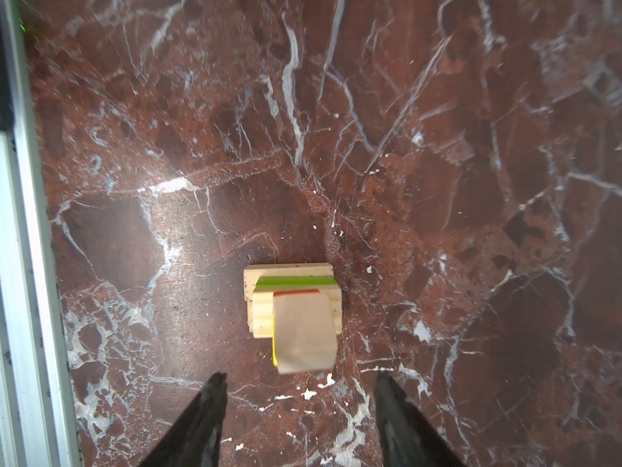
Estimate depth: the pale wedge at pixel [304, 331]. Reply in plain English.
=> Looks like 131mm.
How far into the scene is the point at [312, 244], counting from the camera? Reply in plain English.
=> Somewhere near 249mm.
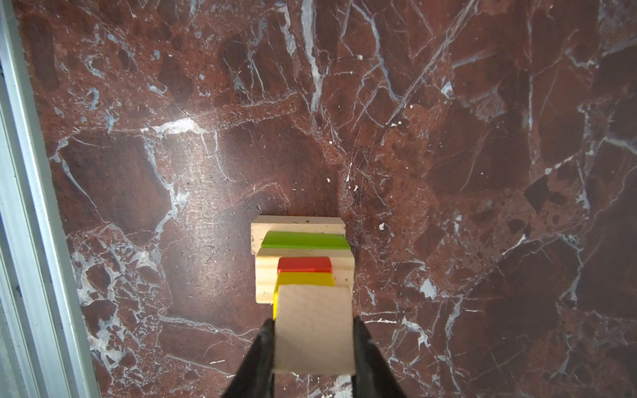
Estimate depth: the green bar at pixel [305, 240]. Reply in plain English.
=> Looks like 160mm.
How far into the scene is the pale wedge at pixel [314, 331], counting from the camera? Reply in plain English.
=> Somewhere near 84mm.
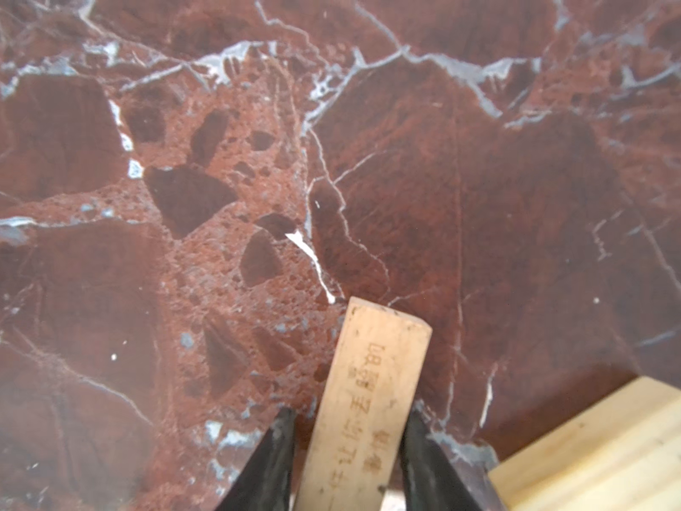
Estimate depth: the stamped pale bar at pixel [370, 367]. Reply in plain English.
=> Looks like 82mm.
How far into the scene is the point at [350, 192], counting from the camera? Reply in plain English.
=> Somewhere near 99mm.
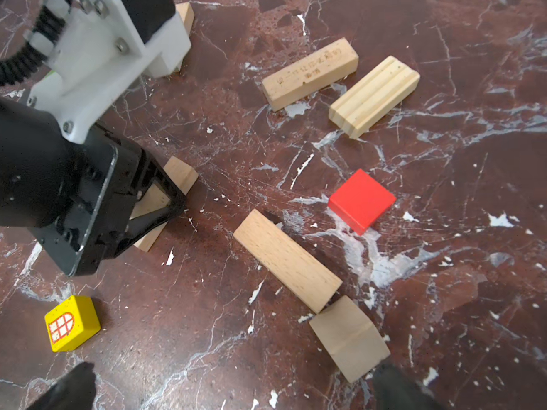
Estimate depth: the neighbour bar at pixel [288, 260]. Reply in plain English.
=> Looks like 191mm.
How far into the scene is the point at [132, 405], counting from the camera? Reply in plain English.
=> Somewhere near 180mm.
